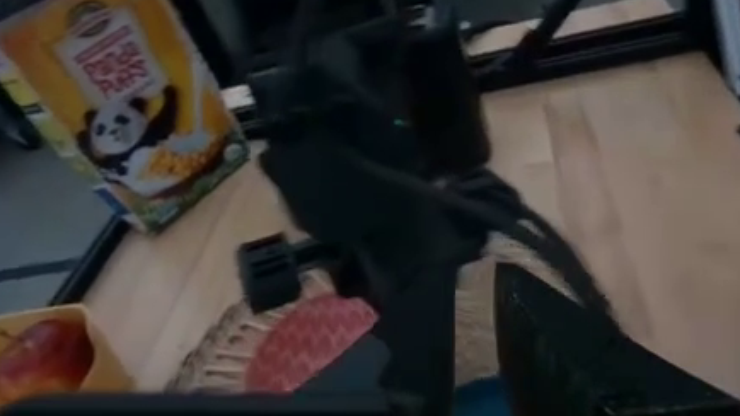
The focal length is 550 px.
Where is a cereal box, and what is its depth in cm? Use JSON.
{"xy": [92, 58], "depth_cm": 56.7}
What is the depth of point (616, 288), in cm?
43.3
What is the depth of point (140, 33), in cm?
60.3
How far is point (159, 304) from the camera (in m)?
0.56
